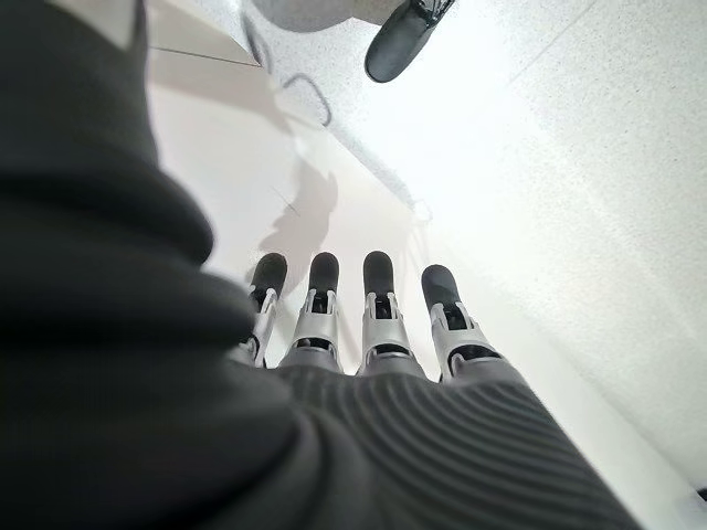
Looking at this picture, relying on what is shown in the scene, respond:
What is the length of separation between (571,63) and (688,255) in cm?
39.7

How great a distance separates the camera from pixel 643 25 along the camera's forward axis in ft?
1.591

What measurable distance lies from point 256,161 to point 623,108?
55.4 cm

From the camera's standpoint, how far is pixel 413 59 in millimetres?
504

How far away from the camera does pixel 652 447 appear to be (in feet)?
2.614

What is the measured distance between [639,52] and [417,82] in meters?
0.302

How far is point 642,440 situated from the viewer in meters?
0.777

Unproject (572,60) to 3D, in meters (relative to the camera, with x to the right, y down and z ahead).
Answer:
(0.344, -0.259, 0.506)

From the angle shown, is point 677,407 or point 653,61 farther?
point 677,407

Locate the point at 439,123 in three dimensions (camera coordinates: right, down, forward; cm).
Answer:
(17.1, -18.9, 54.9)

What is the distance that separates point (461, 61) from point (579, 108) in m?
0.192

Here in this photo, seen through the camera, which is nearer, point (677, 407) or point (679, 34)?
point (679, 34)

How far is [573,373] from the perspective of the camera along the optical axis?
2.317 feet

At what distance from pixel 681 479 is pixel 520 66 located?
39.61 inches

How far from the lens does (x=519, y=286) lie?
66.2 centimetres

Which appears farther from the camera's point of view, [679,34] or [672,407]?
[672,407]

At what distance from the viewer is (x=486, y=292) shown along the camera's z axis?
635mm

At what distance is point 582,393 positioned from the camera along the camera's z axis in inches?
26.88

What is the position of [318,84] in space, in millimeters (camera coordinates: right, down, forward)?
(-16, -241, 531)

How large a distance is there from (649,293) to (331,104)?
656 mm

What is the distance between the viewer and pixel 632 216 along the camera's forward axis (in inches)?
23.18
